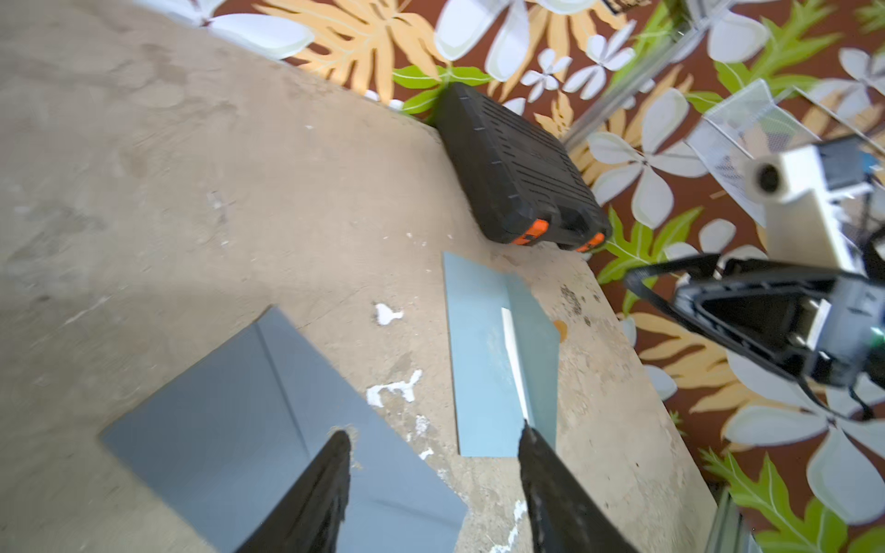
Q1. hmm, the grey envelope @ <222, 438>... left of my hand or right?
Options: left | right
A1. left

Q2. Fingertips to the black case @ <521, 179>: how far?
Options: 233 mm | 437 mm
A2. 437 mm

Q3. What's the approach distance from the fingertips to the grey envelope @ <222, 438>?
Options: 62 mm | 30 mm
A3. 62 mm

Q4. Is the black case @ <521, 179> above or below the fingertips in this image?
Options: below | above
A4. above

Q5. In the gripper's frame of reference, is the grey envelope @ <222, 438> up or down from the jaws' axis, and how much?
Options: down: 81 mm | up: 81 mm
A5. down: 81 mm

